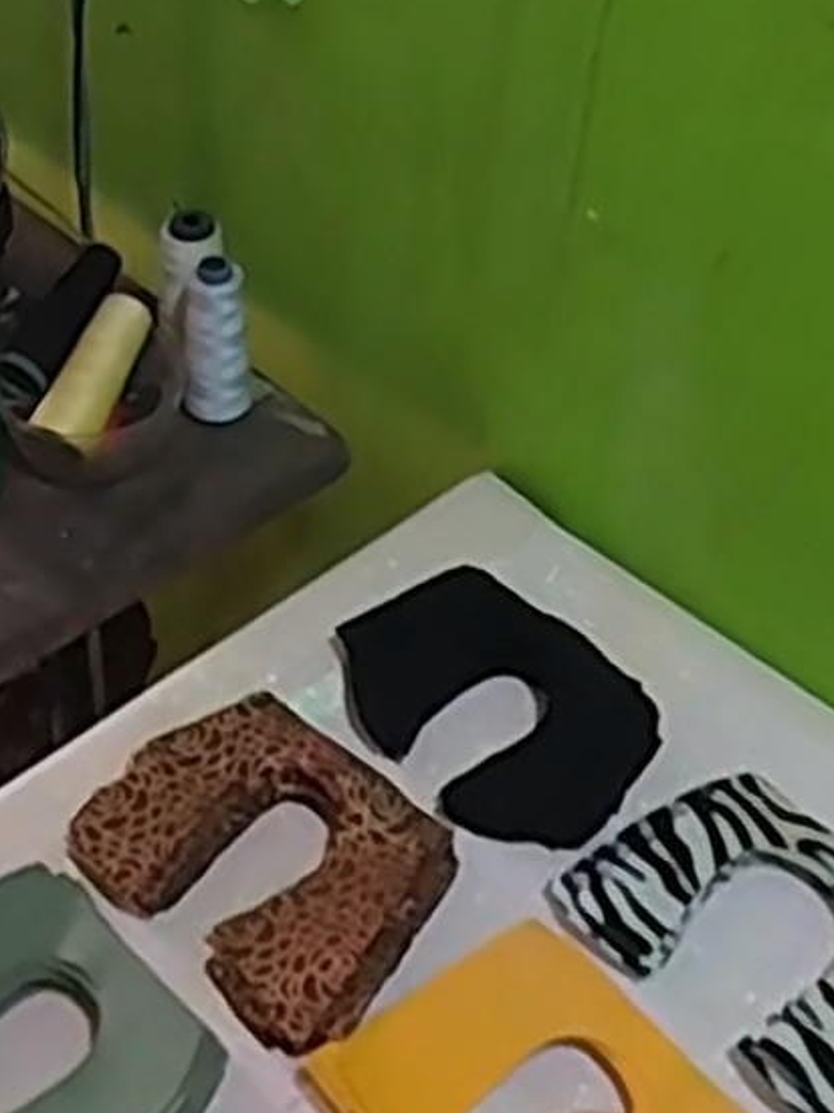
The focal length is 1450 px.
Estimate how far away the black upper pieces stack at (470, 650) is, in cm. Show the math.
Edges: (357, 615), (605, 825)
Physical span ≈ 17.0 cm
Span in pixels = sqrt((605 - 357)^2 + (825 - 615)^2) = 325 px
Depth = focal length * physical span / span in pixels = 1450 * 17.0 / 325 = 75.8 cm
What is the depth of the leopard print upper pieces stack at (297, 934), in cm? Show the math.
Edges: (140, 746), (389, 978)
Physical span ≈ 16.1 cm
Span in pixels = sqrt((389 - 140)^2 + (978 - 746)^2) = 340 px
Depth = focal length * physical span / span in pixels = 1450 * 16.1 / 340 = 68.7 cm
